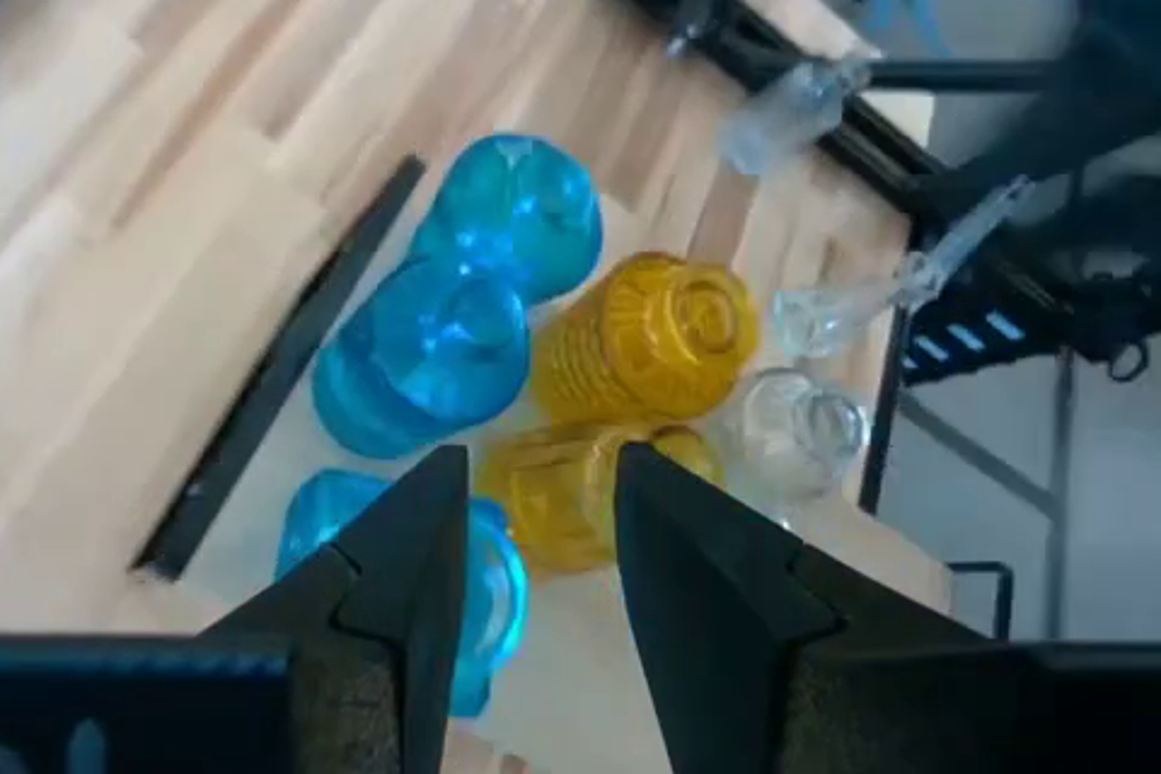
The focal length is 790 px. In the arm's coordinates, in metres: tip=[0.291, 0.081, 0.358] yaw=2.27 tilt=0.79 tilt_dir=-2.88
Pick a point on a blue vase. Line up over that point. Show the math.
Blue vase: at (513, 218)
Spot straight below the gripper: (233, 592)
Offset right in the image: about 0.059 m
Offset up in the image: about 0.123 m
Image right, in the arm's axes = (cos(yaw), sin(yaw)) = (cos(2.27), sin(2.27)) = (-0.644, 0.765)
Image up, in the arm's axes = (-sin(yaw), cos(yaw)) = (-0.765, -0.644)
Move = offset right * image right + offset up * image up = 0.059 * (-0.644, 0.765) + 0.123 * (-0.765, -0.644) = (-0.132, -0.034) m
Goal = tip + move = (0.291, 0.081) + (-0.132, -0.034) = (0.159, 0.047) m
Length of the move = sqrt((-0.132)^2 + (-0.034)^2) = 0.136 m
Lined up before the move (within 0.02 m)? 0.136 >= 0.02, so no
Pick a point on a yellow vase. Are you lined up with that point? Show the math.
Yellow vase: at (644, 351)
Spot straight below the gripper: (233, 592)
Offset right in the image: about 0.123 m
Offset up in the image: about 0.085 m
Image right, in the arm's axes = (cos(yaw), sin(yaw)) = (cos(2.27), sin(2.27)) = (-0.644, 0.765)
Image up, in the arm's axes = (-sin(yaw), cos(yaw)) = (-0.765, -0.644)
Move = offset right * image right + offset up * image up = 0.123 * (-0.644, 0.765) + 0.085 * (-0.765, -0.644) = (-0.144, 0.039) m
Goal = tip + move = (0.291, 0.081) + (-0.144, 0.039) = (0.147, 0.120) m
Length of the move = sqrt((-0.144)^2 + 0.039^2) = 0.149 m
Lined up (within 0.02 m)? 0.149 >= 0.02, so no
